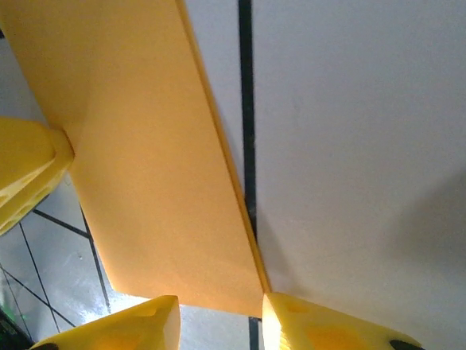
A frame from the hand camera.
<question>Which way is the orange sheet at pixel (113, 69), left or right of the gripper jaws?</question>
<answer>left</answer>
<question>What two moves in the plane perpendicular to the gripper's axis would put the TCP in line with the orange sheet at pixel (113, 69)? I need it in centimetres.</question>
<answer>left: 3.7 centimetres and up: 6.3 centimetres</answer>
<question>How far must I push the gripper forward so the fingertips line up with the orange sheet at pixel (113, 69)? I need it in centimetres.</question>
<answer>4.7 centimetres</answer>
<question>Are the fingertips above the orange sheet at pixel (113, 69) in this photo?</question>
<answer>no</answer>
